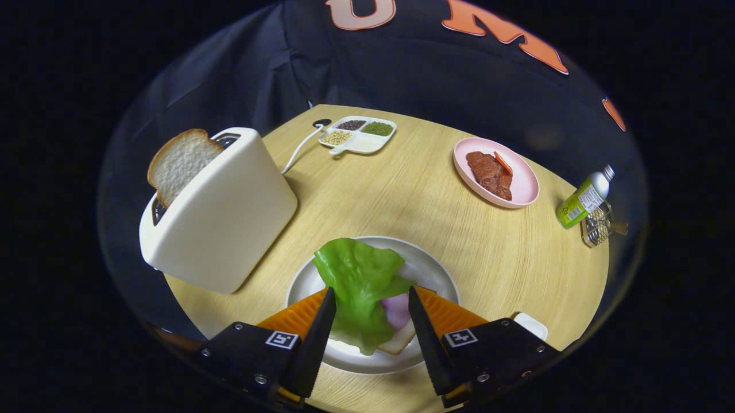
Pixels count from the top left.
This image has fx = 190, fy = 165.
What's the distance from my viewpoint to the pink plate at 519,193?
A) 14 cm B) 30 cm C) 67 cm
-> B
camera to the orange strip at 503,162 distance pls
A) 30 cm B) 51 cm
-> A
Could you check which is nearer to the camera, the white toaster at 220,214 or the round wooden table at 402,194?
A) the round wooden table B) the white toaster
-> B
Of the white plate at 428,269 and the spot at 447,83, which one is farther from the camera?
A) the spot at 447,83 B) the white plate at 428,269
-> A
Please determine how far apart the orange strip at 503,162 and the white toaster at 220,214 are.
A) 33 cm B) 69 cm C) 47 cm
-> C
Could you estimate how far the spot at 378,96 is from the camera?
A) 111 cm B) 65 cm C) 191 cm D) 327 cm
-> B
